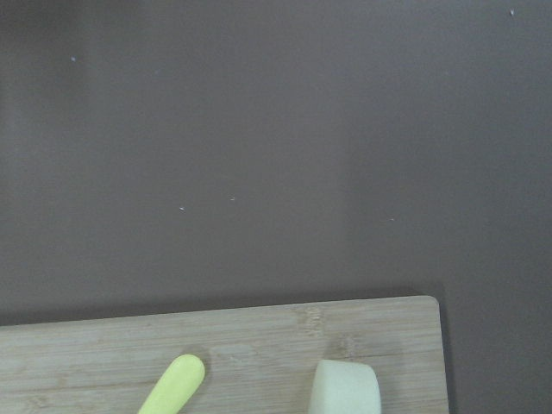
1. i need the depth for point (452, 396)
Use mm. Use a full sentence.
Point (452, 396) lies at roughly 274 mm from the camera.
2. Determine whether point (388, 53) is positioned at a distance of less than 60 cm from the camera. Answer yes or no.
Yes
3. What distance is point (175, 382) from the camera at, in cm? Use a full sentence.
From the viewpoint of this photo, point (175, 382) is 24.7 cm away.
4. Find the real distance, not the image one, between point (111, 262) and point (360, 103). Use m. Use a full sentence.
The straight-line distance between point (111, 262) and point (360, 103) is 0.209 m.
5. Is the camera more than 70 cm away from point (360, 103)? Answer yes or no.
No
